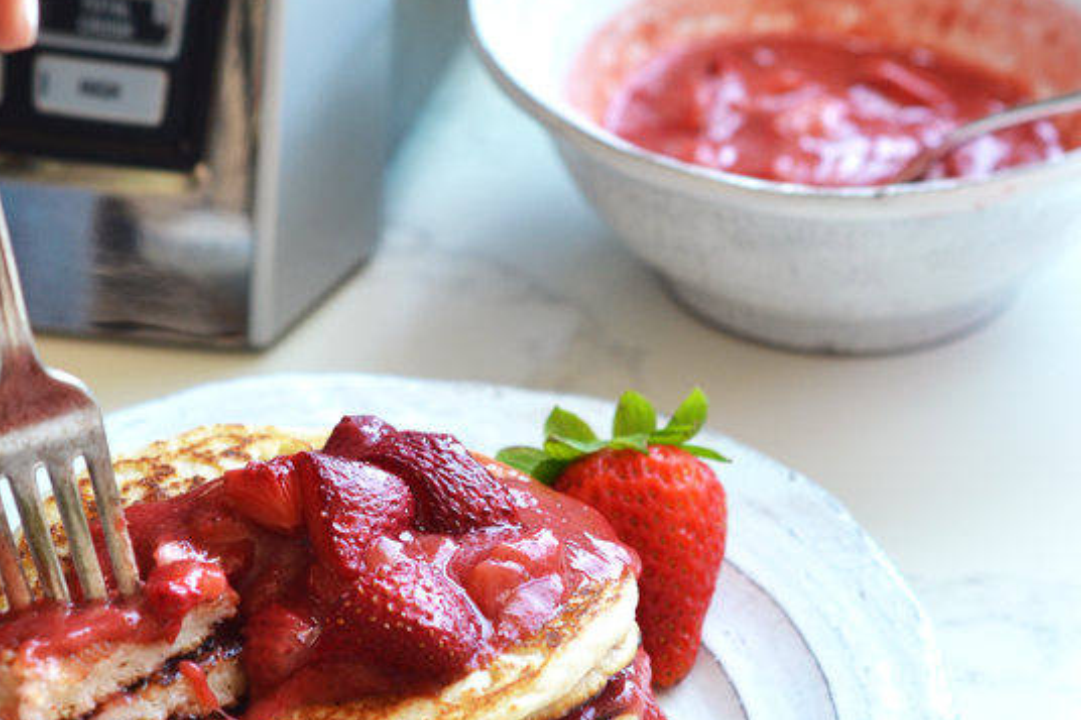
What's the distance to the whole strawberry on counter near [648, 511] from the camera position? Reply in plain English.
Estimated at 57.2 cm.
